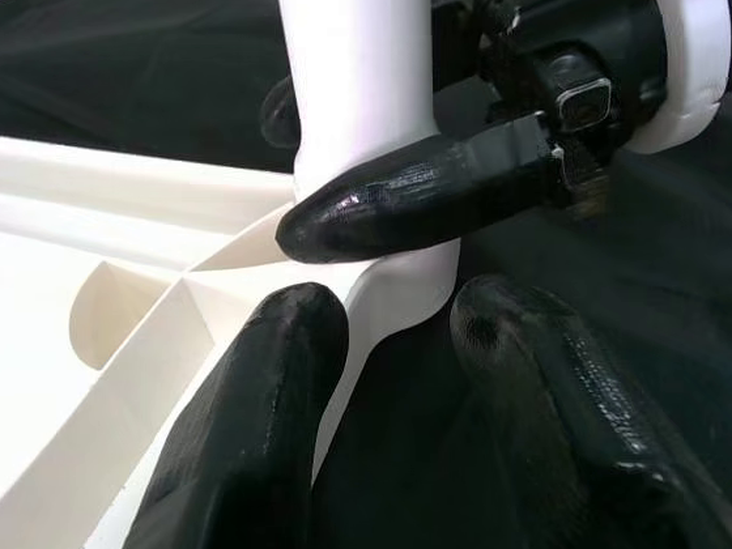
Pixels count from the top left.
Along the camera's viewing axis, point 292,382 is 6.8 centimeters out.
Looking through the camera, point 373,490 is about 14.4 centimeters away.
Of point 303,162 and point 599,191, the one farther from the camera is point 303,162.
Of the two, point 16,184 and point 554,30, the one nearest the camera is point 554,30.
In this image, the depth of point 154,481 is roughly 6.1 centimeters.
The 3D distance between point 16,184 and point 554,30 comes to 21.2 centimeters.
